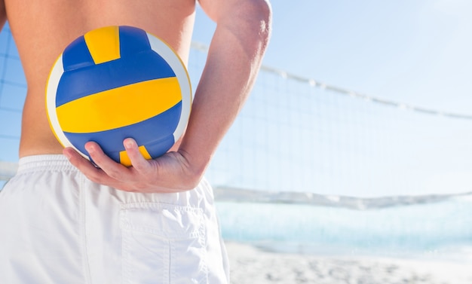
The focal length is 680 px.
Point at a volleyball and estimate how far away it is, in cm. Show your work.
Position in the image: (118, 93)
Endpoints: (46, 87), (191, 98)
Size in pixels = √((191 - 46)² + (98 - 87)²) = 145 px
Physical size ≈ 21.0 cm
Distance = focal length × physical size / size in pixels = 680 × 21.0 / 145 = 98.5 cm
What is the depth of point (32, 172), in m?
1.11
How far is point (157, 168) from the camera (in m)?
0.97
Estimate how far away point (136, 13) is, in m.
1.14
